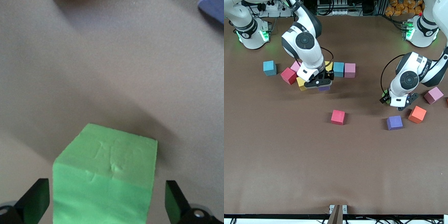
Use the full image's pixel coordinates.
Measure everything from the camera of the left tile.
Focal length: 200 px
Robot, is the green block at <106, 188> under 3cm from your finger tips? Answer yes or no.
no

